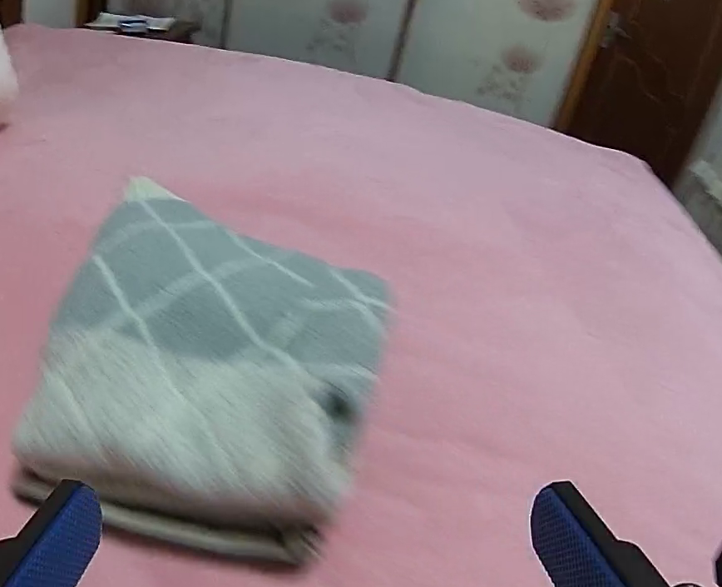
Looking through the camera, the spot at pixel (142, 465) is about 270 millimeters away.
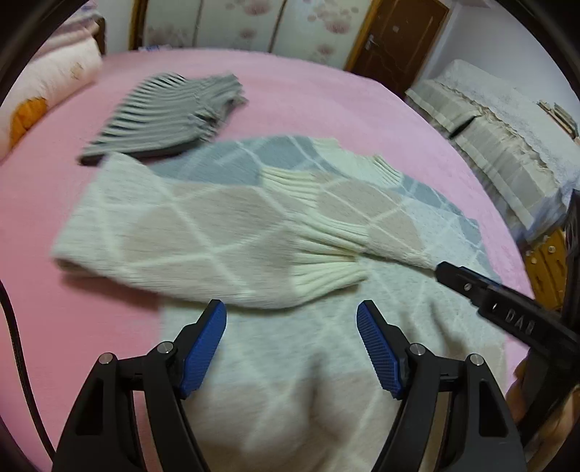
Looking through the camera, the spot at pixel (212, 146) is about 236 millimeters away.
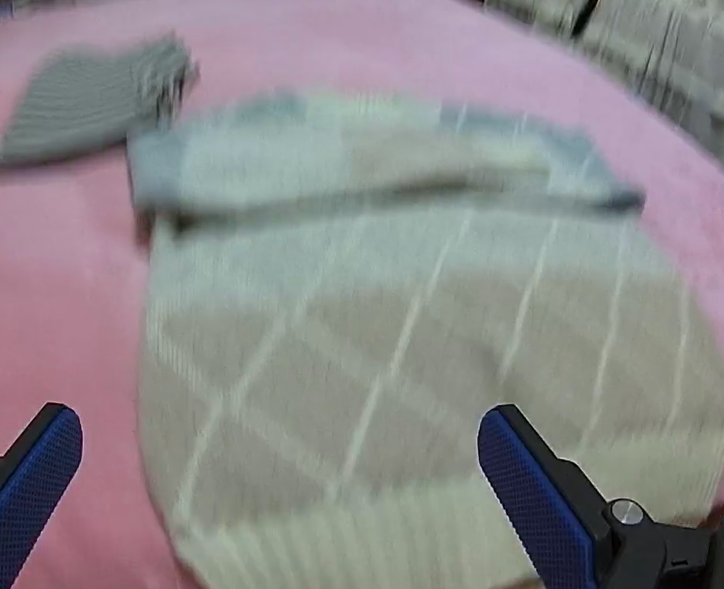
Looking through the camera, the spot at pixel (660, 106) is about 1153 millimeters away.
